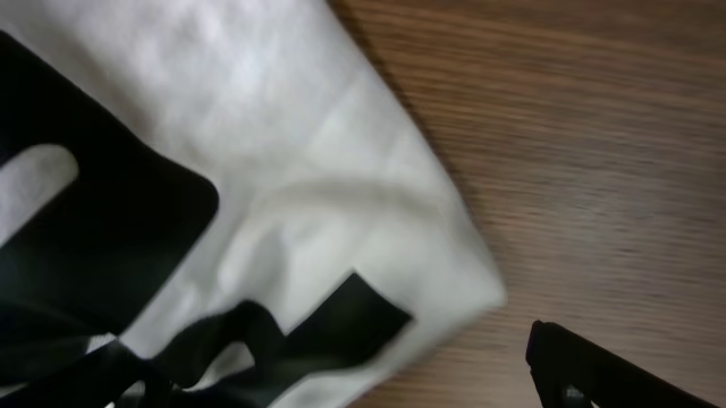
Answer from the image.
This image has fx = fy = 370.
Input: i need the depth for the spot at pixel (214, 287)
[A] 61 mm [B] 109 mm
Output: [B] 109 mm
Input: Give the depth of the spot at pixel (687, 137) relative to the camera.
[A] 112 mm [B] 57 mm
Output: [A] 112 mm
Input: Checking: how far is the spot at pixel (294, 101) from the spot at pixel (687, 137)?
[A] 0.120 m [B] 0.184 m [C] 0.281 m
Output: [A] 0.120 m
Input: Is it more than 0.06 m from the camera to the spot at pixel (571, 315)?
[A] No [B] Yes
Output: [B] Yes
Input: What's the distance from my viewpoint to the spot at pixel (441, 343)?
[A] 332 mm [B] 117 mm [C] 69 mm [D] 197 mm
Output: [B] 117 mm
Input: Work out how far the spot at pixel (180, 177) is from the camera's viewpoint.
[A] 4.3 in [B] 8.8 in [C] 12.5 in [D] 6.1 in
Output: [A] 4.3 in
